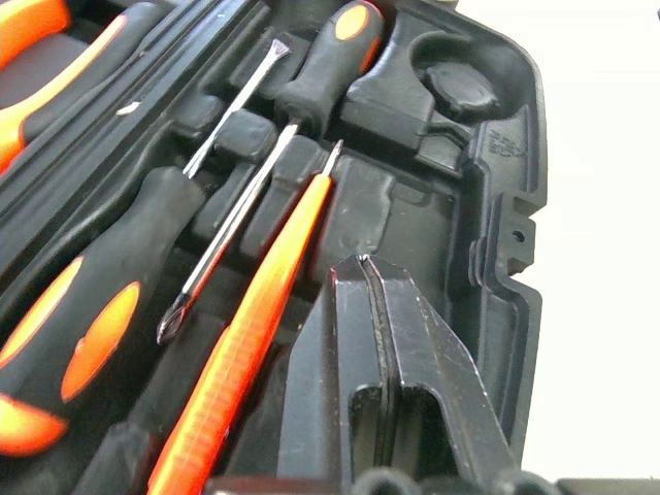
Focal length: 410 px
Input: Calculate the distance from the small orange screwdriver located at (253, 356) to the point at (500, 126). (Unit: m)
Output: 0.14 m
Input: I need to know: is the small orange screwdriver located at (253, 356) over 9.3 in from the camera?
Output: No
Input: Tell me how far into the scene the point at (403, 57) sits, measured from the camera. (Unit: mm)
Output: 181 mm
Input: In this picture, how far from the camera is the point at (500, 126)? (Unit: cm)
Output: 17 cm
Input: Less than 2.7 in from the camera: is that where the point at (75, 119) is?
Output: No
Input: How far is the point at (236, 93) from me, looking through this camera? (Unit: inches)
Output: 6 in
